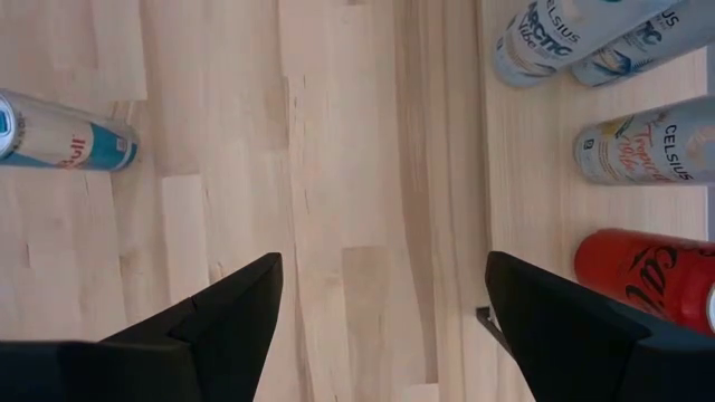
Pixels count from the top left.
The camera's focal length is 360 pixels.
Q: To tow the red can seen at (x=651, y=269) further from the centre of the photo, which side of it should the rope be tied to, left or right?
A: Right.
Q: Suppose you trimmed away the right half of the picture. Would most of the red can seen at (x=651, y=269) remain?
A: No.
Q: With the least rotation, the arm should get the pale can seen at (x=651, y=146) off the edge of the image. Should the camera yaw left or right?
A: Left.
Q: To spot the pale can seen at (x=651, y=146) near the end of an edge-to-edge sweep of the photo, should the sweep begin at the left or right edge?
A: Left.
